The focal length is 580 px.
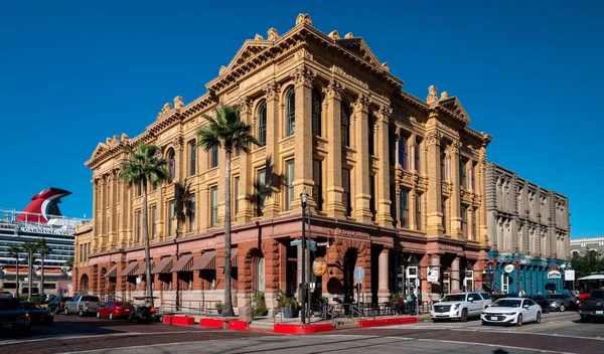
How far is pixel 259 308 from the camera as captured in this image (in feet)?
113

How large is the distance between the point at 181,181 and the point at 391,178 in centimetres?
1829

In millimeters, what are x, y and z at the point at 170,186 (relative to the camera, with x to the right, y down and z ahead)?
(-11781, 858, 51844)

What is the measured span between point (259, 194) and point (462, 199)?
21687 mm

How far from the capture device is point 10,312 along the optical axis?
25141mm

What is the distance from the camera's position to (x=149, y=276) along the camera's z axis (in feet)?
150

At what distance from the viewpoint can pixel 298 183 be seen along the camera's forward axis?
1362 inches

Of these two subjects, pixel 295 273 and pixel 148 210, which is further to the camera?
pixel 148 210

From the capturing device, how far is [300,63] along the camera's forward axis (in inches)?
1395

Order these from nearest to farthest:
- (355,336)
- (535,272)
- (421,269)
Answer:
(355,336) → (421,269) → (535,272)

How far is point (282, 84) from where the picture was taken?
37750 mm

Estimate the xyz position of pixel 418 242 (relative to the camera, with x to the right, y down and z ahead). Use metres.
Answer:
(9.08, 5.15, 45.16)

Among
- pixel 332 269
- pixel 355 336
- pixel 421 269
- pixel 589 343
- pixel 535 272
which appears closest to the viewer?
pixel 589 343

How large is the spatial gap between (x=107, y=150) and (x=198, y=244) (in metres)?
24.6

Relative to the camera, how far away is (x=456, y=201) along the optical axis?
1953 inches

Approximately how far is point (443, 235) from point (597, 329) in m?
21.0

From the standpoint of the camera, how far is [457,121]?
50844 mm

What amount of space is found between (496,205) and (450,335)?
38156 millimetres

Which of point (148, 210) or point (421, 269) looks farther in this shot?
point (148, 210)

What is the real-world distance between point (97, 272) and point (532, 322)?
51574mm

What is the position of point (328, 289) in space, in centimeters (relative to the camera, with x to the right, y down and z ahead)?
(159, 669, 3444)

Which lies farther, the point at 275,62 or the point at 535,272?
the point at 535,272

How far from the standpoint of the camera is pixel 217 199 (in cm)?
4444
